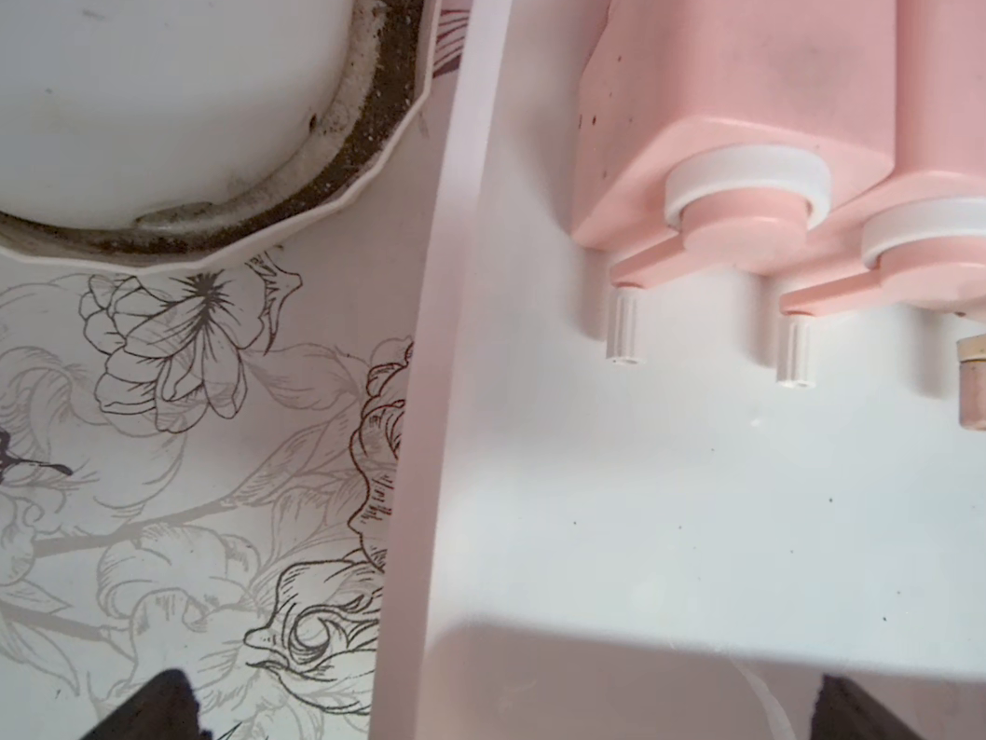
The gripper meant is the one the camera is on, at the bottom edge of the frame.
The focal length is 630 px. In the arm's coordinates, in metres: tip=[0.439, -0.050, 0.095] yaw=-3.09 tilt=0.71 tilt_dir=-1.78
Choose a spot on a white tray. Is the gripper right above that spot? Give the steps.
White tray: at (677, 535)
Where the gripper would land: (445, 616)
Error right in the image ≈ 0.068 m
Error up in the image ≈ 0.019 m
Image right, in the arm's axes = (cos(yaw), sin(yaw)) = (cos(-3.09), sin(-3.09)) = (-0.999, -0.052)
Image up, in the arm's axes = (-sin(yaw), cos(yaw)) = (0.052, -0.999)
Move = error right · image right + error up · image up = 0.068 · (-0.999, -0.052) + 0.019 · (0.052, -0.999) = (-0.067, -0.023) m
Target = tip + move = (0.439, -0.050) + (-0.067, -0.023) = (0.372, -0.073) m
Distance to move = √((-0.067)² + (-0.023)²) = 0.071 m
Lined up (within 0.02 m)? 0.071 ≥ 0.02, so no
